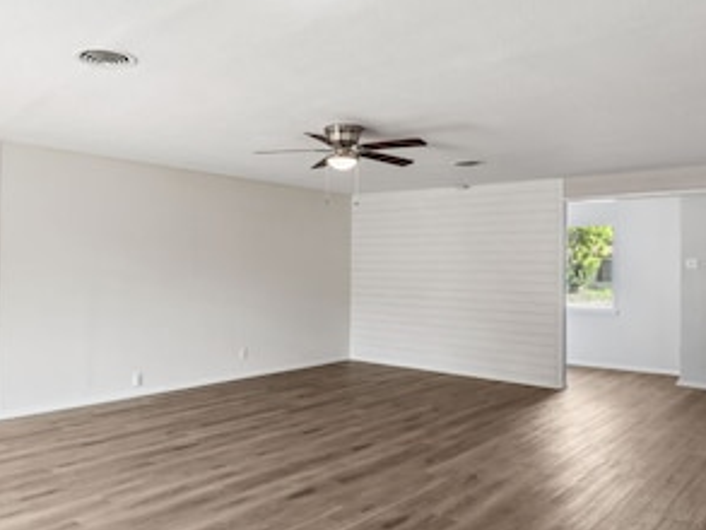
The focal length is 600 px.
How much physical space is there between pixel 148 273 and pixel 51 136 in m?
1.93

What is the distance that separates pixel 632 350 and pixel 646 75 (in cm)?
634

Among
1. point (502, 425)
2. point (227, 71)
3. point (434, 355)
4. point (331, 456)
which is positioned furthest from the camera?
point (434, 355)

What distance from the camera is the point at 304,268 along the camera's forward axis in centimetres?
854

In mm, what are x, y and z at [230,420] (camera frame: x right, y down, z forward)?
(-1180, 1432, 5413)

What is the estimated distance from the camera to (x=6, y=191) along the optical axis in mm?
4929

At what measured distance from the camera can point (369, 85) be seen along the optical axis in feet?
12.3

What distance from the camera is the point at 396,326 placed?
902 centimetres

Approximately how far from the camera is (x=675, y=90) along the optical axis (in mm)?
4093

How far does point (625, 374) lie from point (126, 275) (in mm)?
6811

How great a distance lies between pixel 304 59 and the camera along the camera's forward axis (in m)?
3.21

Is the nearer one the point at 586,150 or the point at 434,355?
the point at 586,150

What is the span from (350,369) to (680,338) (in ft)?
13.5

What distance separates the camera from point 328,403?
6324 millimetres

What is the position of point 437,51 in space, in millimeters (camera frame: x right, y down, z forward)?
(389, -1098, 3220)

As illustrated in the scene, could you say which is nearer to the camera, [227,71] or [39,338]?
[227,71]

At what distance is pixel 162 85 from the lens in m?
3.53

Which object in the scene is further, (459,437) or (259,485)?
(459,437)

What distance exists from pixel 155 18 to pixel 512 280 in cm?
633

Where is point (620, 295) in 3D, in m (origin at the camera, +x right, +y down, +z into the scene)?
(3.63, 0.43, 9.39)

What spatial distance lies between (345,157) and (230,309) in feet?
10.7

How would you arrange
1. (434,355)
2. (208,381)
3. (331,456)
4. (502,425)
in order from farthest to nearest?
(434,355) → (208,381) → (502,425) → (331,456)

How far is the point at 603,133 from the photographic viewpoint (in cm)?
528
